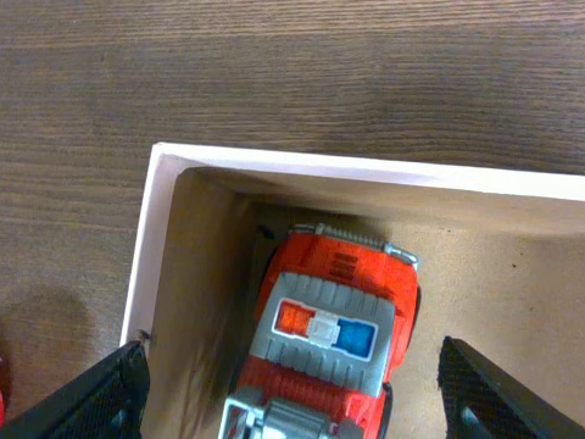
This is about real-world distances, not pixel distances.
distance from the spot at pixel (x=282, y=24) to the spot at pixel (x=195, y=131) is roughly 7 cm
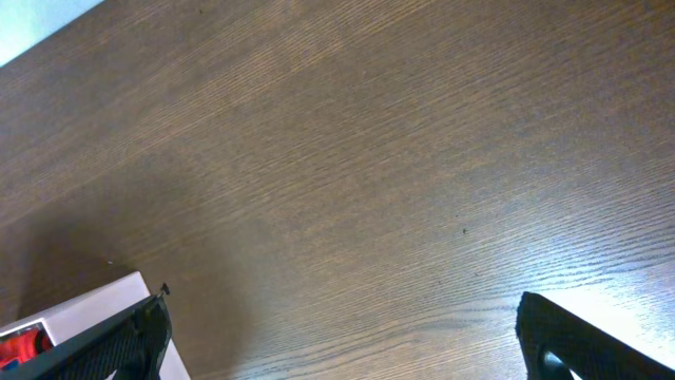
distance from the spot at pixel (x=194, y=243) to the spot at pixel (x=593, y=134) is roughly 38 cm
